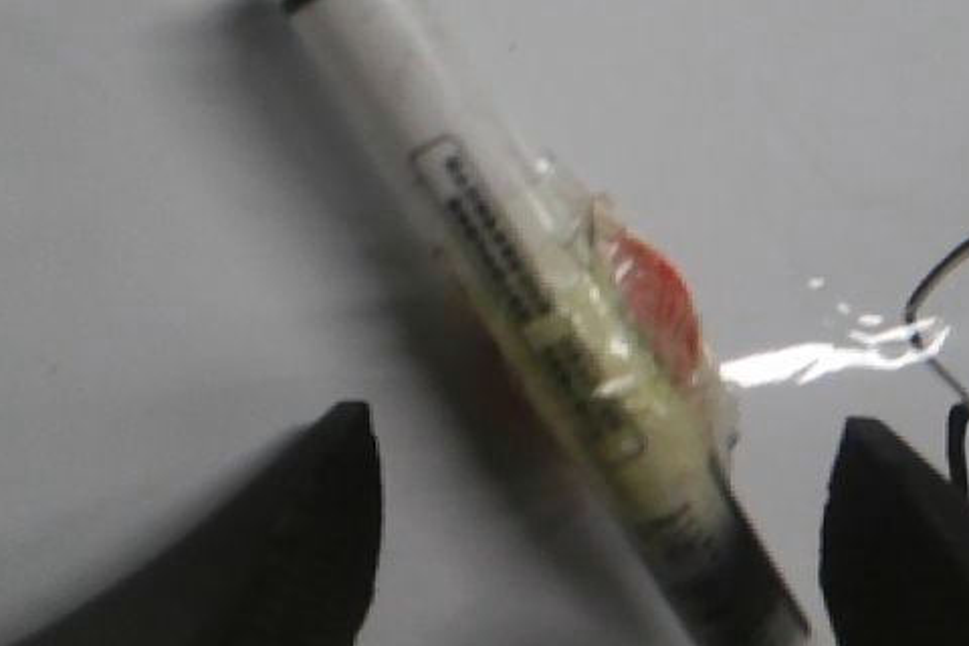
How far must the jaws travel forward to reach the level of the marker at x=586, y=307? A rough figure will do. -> 0.01 m
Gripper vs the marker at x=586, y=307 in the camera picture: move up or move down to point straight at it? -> up
